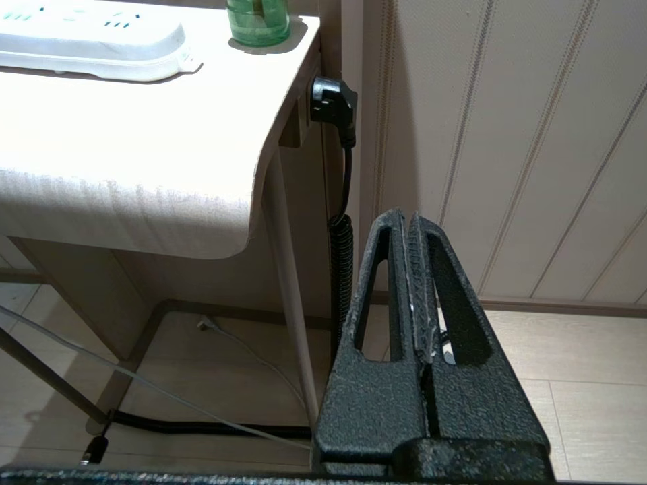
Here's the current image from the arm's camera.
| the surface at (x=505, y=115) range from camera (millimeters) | 558 |
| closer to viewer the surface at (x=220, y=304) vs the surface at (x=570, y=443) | surface at (x=570, y=443) |
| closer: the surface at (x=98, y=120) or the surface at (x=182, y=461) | surface at (x=98, y=120) |
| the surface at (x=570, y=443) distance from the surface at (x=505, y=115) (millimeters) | 636 |
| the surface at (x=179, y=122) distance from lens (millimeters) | 256 |
